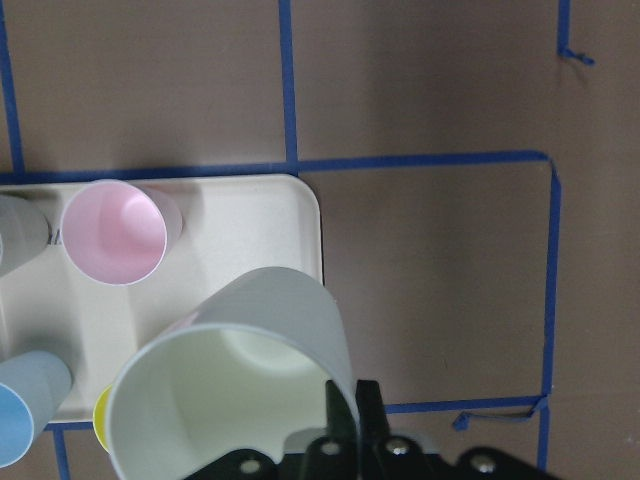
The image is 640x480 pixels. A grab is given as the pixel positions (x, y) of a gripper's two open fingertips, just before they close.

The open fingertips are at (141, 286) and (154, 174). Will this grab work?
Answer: Yes

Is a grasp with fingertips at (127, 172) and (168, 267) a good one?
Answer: Yes

